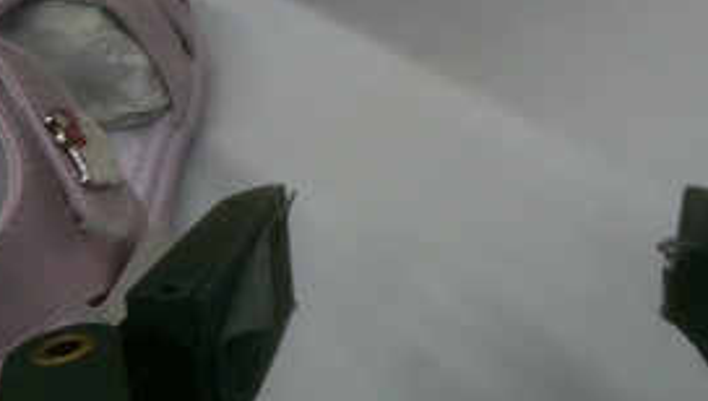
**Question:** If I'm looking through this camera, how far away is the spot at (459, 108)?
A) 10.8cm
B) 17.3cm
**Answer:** B

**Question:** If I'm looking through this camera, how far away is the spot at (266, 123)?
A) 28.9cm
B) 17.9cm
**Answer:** B

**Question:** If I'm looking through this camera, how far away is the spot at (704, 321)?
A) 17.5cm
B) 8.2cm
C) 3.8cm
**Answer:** B

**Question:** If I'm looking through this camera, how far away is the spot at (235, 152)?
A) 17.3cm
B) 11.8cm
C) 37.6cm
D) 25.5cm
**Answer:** A

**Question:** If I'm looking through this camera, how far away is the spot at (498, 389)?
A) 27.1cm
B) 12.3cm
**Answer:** B

